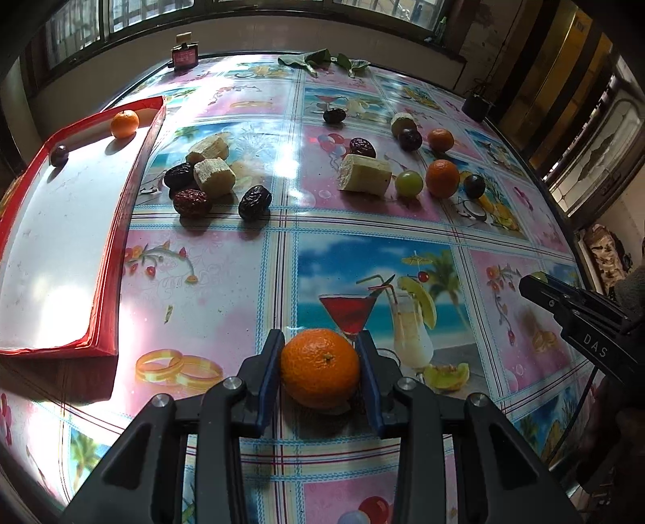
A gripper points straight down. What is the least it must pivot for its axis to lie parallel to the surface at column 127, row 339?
Roughly 90°
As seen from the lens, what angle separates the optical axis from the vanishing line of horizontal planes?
Roughly 58°
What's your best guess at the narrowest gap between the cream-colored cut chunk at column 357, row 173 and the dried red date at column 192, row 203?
Roughly 0.097 m
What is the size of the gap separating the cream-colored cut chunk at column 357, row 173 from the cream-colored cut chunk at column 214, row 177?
Roughly 0.080 m
